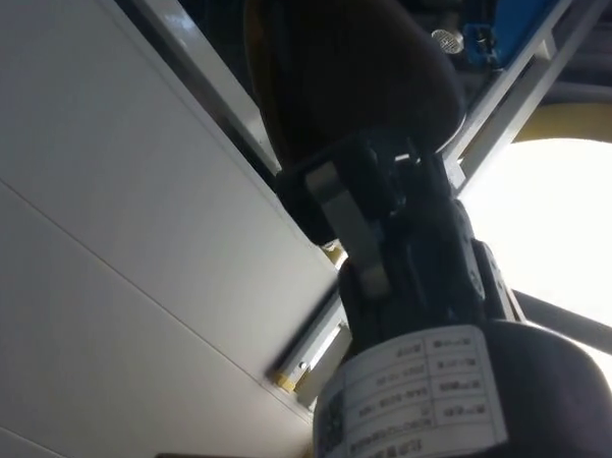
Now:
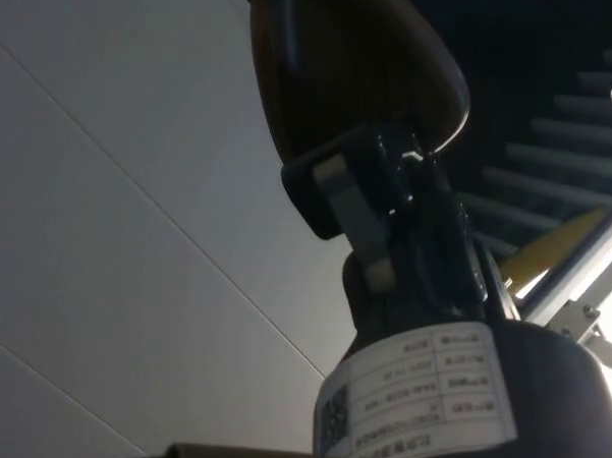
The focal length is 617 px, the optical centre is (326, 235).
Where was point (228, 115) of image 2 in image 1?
[61, 72]
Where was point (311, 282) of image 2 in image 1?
[169, 239]
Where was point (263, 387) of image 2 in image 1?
[131, 348]
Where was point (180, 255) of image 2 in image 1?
[25, 226]
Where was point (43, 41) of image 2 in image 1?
out of view
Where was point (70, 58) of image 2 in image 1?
out of view
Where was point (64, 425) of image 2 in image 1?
out of view
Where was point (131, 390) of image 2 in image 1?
out of view
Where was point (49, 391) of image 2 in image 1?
out of view
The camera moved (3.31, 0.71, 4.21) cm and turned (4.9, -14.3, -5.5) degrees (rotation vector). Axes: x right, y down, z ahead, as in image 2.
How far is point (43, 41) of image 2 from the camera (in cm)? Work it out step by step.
Same point in image 1: out of view, so can't triangulate
Estimated depth ≈ 107.9 cm
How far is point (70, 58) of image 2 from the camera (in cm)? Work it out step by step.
Same point in image 1: out of view, so can't triangulate
Estimated depth ≈ 110.8 cm
